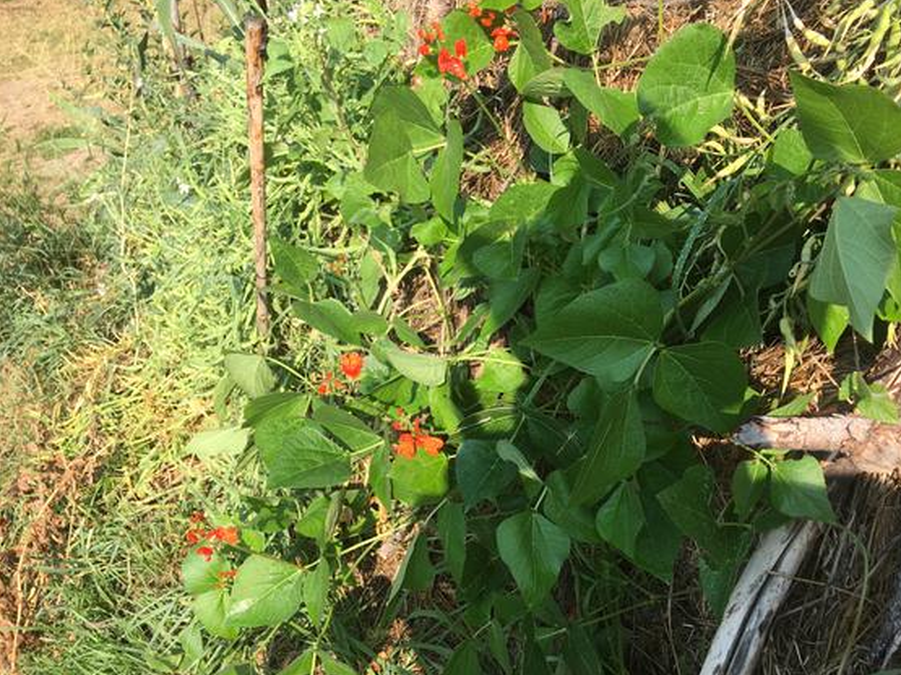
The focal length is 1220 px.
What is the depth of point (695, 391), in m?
1.089
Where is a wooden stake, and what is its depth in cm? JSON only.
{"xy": [258, 166], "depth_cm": 151.2}
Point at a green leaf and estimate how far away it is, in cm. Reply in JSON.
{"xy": [856, 260], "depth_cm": 86.7}
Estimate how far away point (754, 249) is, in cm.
120.5
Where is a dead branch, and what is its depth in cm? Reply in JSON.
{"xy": [895, 448], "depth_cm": 115.6}
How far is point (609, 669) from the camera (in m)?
1.425
